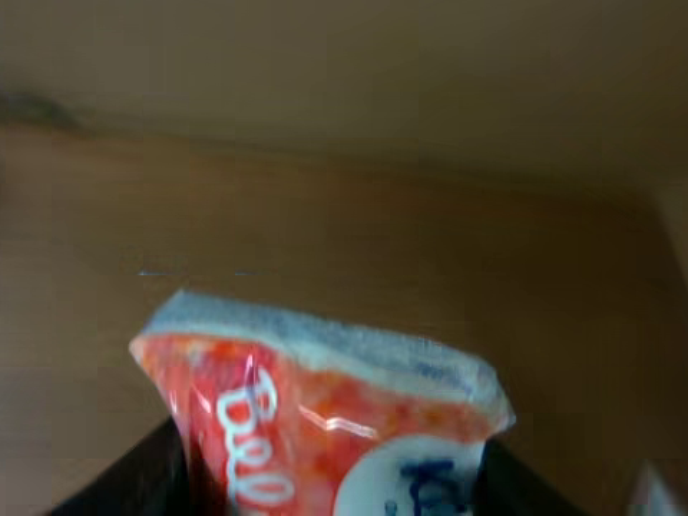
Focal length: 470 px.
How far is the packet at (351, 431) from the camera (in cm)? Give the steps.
Physical span: about 5.6 cm
Opposite edges: (163, 397), (480, 455)
Apparent span = sqrt((480 - 163)^2 + (455 - 397)^2) = 322 px
Distance = focal length * physical span / apparent span = 470 * 5.6 / 322 = 8.2 cm
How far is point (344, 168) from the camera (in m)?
0.436
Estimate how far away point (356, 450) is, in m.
0.077
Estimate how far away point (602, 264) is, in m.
0.510
